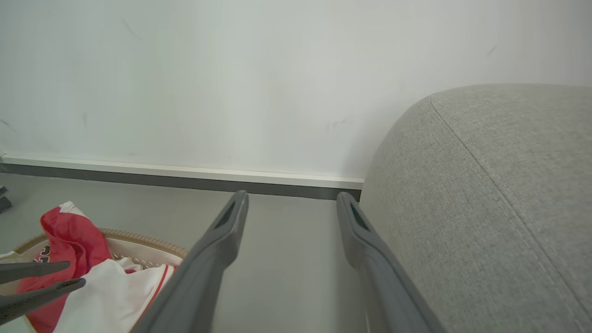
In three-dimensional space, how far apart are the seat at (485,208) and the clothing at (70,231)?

roughly 0.486 m

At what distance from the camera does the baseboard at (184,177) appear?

roughly 0.591 m

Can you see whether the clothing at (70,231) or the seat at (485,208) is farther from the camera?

the clothing

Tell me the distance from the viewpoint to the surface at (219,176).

roughly 0.563 m

